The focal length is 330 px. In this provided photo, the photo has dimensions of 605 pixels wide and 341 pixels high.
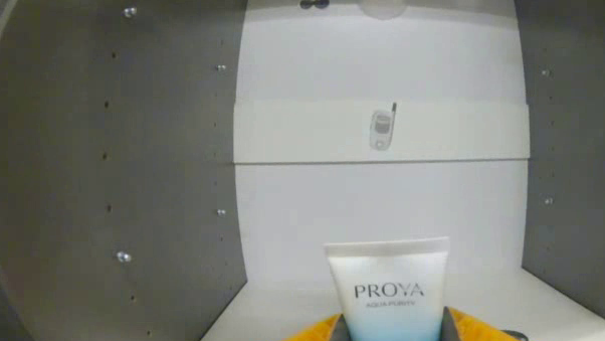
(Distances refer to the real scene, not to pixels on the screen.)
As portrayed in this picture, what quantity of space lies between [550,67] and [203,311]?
47.3 cm

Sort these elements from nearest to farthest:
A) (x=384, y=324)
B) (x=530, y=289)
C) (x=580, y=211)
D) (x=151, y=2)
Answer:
(x=384, y=324), (x=151, y=2), (x=580, y=211), (x=530, y=289)

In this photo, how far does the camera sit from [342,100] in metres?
0.373

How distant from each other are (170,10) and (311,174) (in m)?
0.257

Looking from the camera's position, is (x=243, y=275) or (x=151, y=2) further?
(x=243, y=275)

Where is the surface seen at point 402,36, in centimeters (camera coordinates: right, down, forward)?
(11.7, -19.1, 35.5)

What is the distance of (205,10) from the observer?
27.9cm

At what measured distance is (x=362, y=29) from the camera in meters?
0.363

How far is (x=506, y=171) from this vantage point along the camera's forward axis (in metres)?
0.347

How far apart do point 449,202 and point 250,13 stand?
0.386 m

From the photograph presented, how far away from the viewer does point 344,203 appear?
1.258 feet

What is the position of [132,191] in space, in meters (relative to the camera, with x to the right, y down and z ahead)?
(-0.119, 0.017, 0.199)

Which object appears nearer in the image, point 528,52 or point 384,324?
point 384,324

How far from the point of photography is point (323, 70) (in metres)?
0.374

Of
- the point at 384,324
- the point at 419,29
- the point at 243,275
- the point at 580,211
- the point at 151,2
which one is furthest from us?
the point at 243,275

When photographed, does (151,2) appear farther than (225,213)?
No

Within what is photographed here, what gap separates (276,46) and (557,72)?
1.117ft

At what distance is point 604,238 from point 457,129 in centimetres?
22.7

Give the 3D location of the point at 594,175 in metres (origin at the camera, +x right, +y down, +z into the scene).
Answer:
(0.263, 0.009, 0.204)

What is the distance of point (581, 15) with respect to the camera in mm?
189

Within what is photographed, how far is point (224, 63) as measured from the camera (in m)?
0.351

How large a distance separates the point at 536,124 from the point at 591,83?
121 mm

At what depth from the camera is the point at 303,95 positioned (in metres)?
0.380
